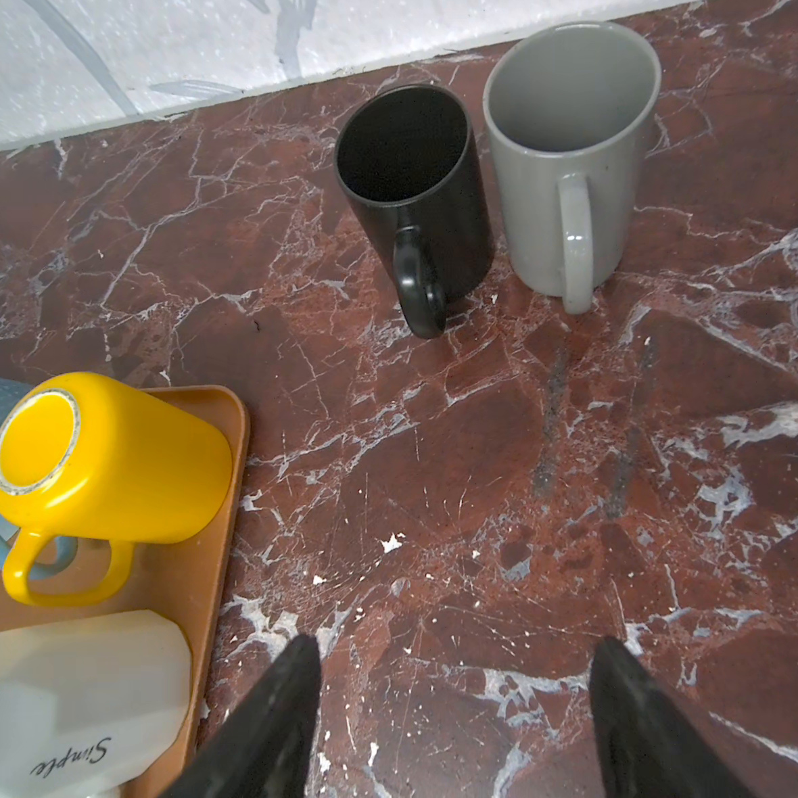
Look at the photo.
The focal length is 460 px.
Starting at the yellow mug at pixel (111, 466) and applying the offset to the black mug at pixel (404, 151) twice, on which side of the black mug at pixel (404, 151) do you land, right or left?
Right.

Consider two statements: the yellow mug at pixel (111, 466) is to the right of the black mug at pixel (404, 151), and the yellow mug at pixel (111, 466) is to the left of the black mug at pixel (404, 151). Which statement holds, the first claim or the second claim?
The second claim.

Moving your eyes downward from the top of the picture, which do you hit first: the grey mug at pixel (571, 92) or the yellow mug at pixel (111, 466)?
The grey mug.

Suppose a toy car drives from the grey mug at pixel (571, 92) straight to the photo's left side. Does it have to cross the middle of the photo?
Yes.

